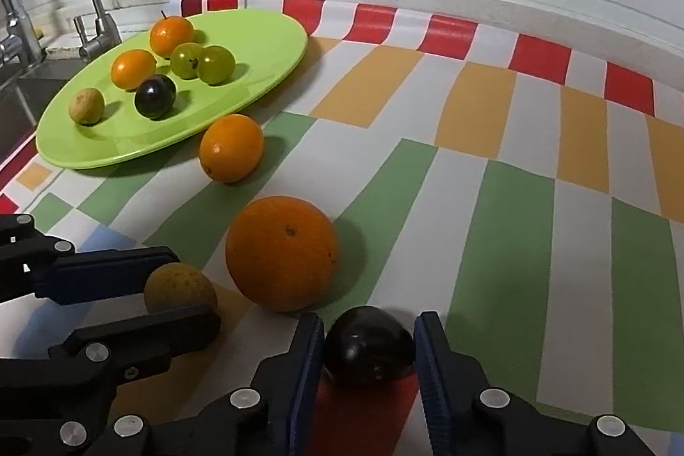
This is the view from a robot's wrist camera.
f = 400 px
### Pushing a blind up over this picture from the bottom, which disappears first: the smaller orange at pixel [230, 148] or the small yellow-brown fruit at pixel [179, 287]?
the small yellow-brown fruit

### If you average the pixel positions of the smaller orange at pixel [230, 148] and the dark plum, is the result to the left or right of the dark plum?
left

### In photo terms, if a rope tied to the small yellow-brown fruit at pixel [179, 287] is pulled leftwards, does the small yellow-brown fruit at pixel [179, 287] move toward the centre or away from the centre?
away from the centre

### If pixel size alone were used to judge real size, would that method underestimate or overestimate the smaller orange at pixel [230, 148] relative to the dark plum?
underestimate

### Suppose the smaller orange at pixel [230, 148] were placed in the dark plum's spot. Would it appear larger in the camera image than it does now?
yes

### If y increases upward from the bottom of the image, is the y of the dark plum minus the y of the smaller orange at pixel [230, 148] positive or negative?
negative

